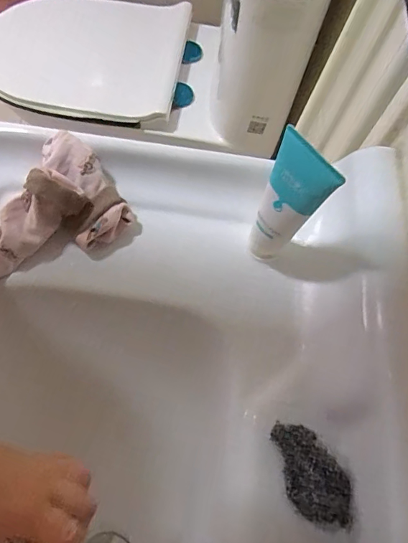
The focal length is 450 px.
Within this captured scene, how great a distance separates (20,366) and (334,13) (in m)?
0.638

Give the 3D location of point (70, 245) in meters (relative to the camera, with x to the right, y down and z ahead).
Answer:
(-0.138, -0.027, 0.454)

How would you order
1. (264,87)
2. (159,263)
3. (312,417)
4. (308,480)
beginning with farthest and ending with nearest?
(264,87) > (159,263) > (312,417) > (308,480)

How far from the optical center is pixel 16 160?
0.466 metres

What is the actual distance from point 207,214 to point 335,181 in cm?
18.0

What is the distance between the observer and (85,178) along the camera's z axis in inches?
17.50

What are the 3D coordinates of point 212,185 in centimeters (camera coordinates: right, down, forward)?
(0.9, -9.3, 48.0)

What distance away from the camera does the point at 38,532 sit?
29.3 cm

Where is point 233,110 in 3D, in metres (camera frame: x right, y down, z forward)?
(0.062, -0.351, 0.958)

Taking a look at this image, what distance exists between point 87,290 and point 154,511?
0.794 feet

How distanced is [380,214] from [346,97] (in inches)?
11.33

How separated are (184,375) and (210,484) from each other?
11.1 centimetres

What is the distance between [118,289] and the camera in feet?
1.505

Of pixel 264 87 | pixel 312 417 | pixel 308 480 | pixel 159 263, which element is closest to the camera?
pixel 308 480

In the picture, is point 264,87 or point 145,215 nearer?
point 145,215

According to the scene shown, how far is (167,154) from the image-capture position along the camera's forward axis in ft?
1.554

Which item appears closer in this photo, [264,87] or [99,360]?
[99,360]

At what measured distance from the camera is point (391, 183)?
0.423m

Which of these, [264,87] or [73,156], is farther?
[264,87]

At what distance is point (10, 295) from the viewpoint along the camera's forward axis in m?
0.449

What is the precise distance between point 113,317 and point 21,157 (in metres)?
0.200

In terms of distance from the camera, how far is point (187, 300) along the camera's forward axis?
0.463 metres

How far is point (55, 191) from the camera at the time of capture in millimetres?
410
